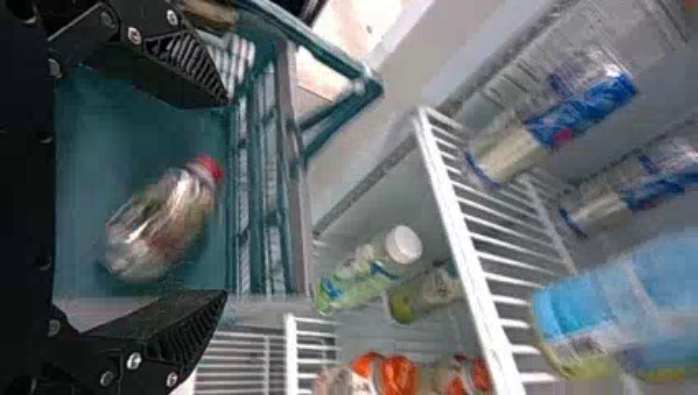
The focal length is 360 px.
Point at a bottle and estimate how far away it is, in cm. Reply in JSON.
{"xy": [369, 272], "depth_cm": 40.9}
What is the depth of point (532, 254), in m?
0.335
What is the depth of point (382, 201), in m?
0.488
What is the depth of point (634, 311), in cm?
20.4
